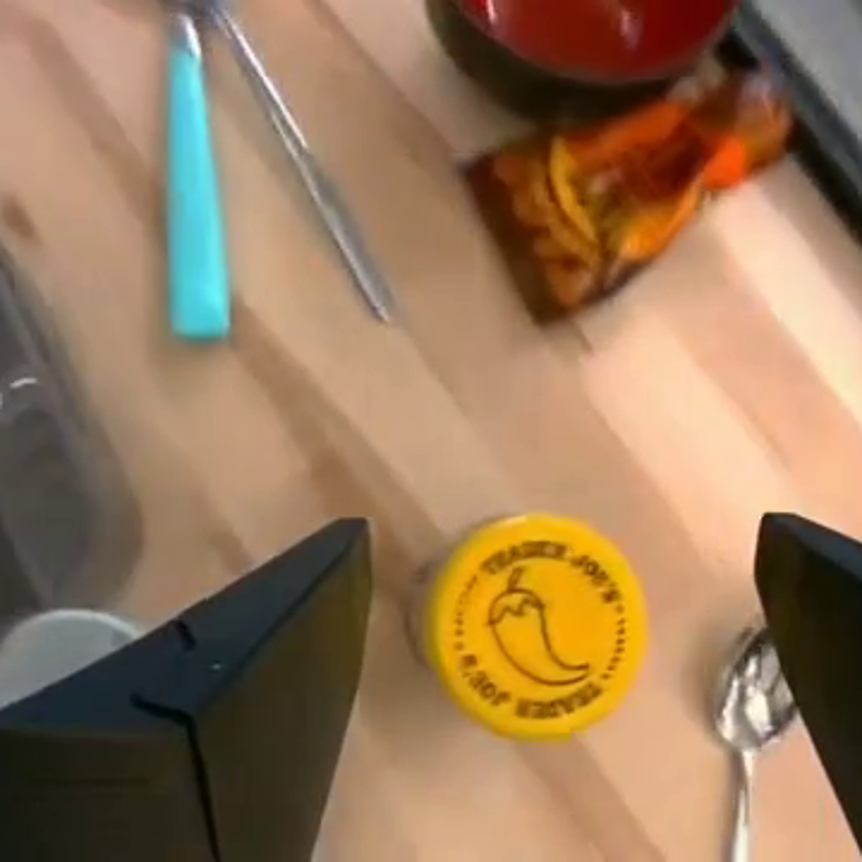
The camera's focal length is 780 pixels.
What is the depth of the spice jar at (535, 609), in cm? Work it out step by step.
Physical size ≈ 4.7 cm
Edges: (535, 513), (535, 738)
Apparent size = 738 − 513 = 225 px
Distance from the camera = focal length × physical size ÷ apparent size = 780 × 4.7 ÷ 225 = 16.3 cm
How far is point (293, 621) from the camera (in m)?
0.076
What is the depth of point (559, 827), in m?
0.258
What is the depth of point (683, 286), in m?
0.311
